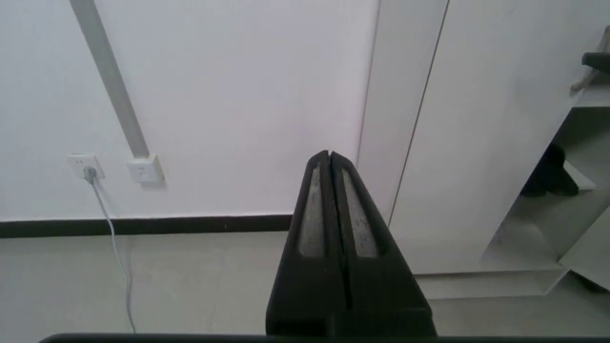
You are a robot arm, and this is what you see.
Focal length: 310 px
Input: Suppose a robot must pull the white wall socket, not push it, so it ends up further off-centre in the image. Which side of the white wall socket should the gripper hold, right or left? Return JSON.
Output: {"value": "left"}
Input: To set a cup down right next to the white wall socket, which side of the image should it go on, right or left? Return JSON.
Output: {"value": "left"}
